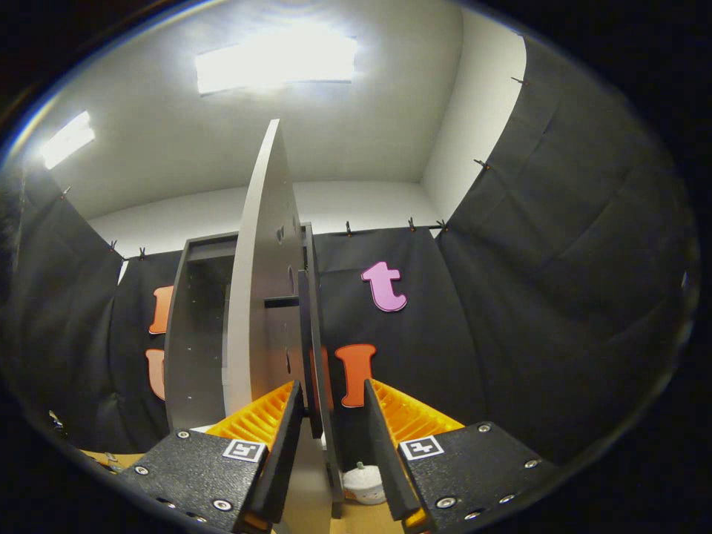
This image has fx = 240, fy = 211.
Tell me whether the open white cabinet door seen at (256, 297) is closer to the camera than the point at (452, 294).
Yes.
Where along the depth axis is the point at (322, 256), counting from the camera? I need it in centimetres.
123.7 cm.
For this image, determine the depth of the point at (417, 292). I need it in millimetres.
1100 mm.
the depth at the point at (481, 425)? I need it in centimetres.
6.9 cm.
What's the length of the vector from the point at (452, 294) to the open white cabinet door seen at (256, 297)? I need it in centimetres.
108.0 cm.
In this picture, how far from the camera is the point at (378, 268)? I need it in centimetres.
118.9 cm.
